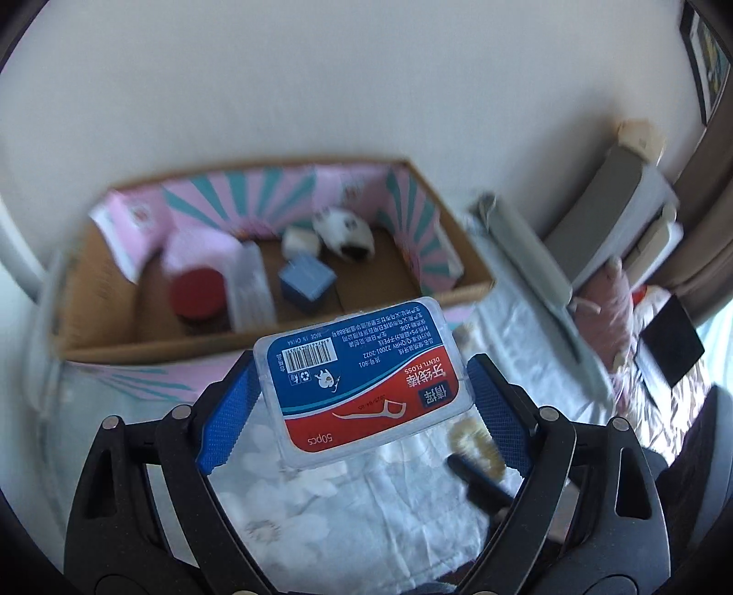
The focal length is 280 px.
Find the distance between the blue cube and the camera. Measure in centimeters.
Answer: Around 23.4 centimetres.
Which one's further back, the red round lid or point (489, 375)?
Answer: The red round lid.
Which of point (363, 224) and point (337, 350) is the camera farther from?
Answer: Point (363, 224).
